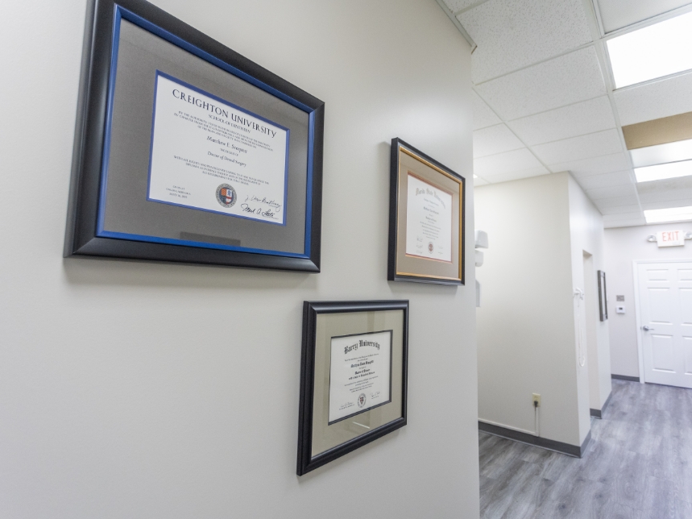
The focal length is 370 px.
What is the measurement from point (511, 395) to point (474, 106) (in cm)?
236

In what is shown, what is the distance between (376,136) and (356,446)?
0.77 meters

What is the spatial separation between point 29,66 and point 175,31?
203 mm

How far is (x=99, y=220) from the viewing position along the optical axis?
0.46 m

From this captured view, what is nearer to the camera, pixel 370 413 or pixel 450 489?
pixel 370 413

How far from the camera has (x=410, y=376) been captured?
3.45 ft

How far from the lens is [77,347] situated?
46cm

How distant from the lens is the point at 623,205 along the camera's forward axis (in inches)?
162

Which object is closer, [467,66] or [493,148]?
[467,66]

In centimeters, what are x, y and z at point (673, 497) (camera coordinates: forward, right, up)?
(232, 200, -146)

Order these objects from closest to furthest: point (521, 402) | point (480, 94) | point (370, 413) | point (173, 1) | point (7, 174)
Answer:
point (7, 174)
point (173, 1)
point (370, 413)
point (480, 94)
point (521, 402)

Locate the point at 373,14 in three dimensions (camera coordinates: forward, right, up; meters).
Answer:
(0.99, 0.07, 0.65)

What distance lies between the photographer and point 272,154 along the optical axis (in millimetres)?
680

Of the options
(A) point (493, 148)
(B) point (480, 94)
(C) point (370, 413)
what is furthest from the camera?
(A) point (493, 148)

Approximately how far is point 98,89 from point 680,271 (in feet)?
21.9

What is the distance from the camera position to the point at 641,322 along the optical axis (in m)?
5.26

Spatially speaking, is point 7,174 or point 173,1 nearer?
point 7,174

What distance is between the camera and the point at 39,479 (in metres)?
0.42

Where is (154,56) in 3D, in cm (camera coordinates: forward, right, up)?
(53, -28, 30)

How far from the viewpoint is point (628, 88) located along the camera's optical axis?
1.79m

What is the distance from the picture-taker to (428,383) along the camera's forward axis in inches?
44.5

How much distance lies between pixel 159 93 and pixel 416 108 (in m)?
0.82

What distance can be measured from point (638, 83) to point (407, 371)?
1795mm
